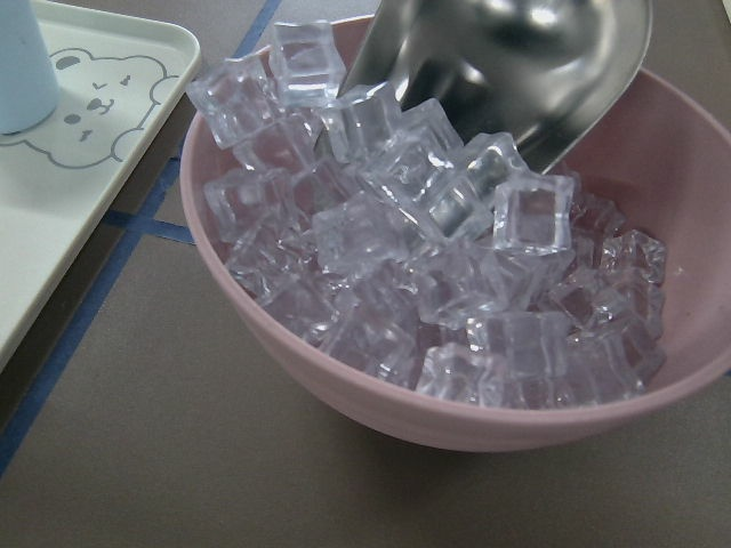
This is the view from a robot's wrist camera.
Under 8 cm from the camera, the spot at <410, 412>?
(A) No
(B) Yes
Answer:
A
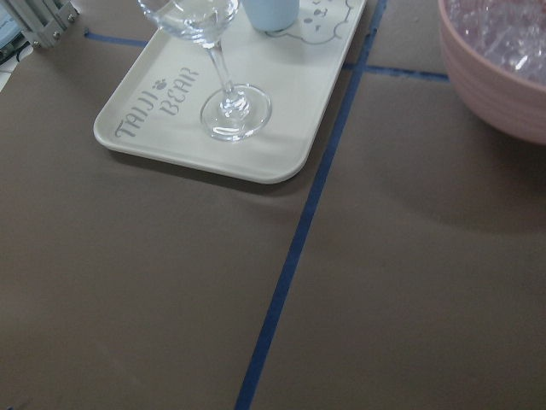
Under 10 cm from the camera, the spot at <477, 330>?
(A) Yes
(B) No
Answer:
B
